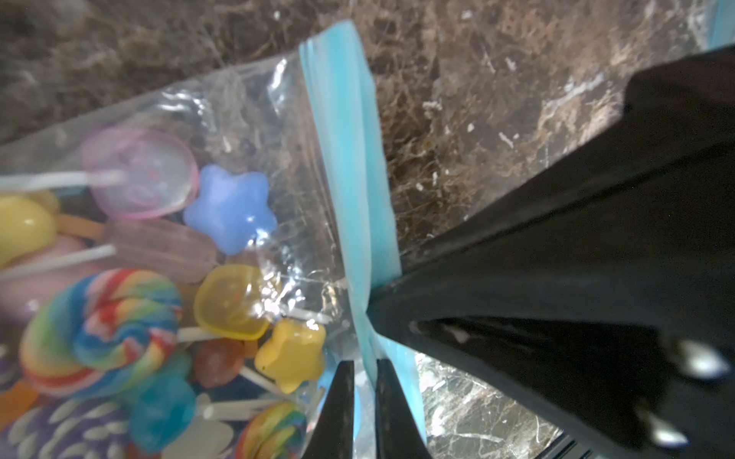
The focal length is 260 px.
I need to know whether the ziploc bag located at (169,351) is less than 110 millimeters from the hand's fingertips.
Yep.
